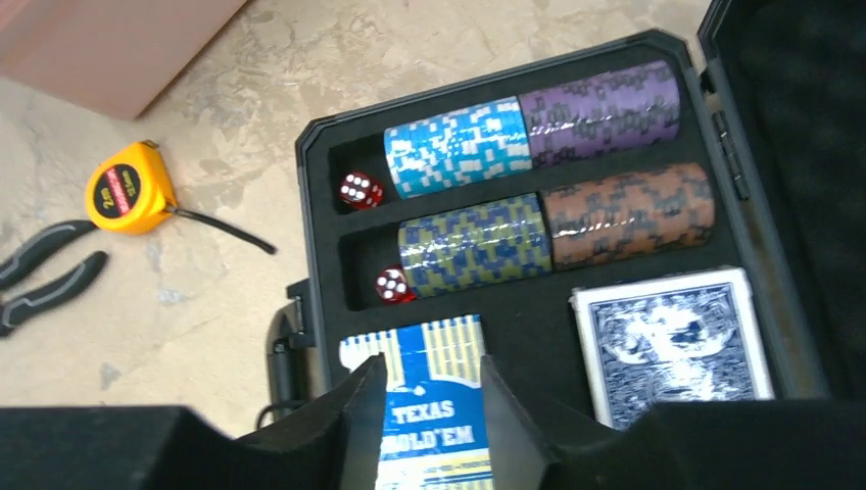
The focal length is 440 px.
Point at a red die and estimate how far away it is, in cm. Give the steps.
Position in the image: (358, 188)
Edge pixels: (352, 206), (369, 177)
Size in pixels = sqrt((369 - 352)^2 + (206 - 177)^2) = 34 px
Real size ≈ 1.8 cm
Depth = focal length * real size / size in pixels = 440 * 1.8 / 34 = 23.3 cm
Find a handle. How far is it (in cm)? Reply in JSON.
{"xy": [64, 288], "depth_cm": 31.5}
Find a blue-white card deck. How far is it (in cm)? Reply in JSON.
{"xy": [672, 347], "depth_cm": 18.5}
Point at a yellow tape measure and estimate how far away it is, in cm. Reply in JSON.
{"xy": [131, 201], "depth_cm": 30.4}
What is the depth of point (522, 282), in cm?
20.9
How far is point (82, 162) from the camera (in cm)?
34.4
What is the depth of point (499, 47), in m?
0.289
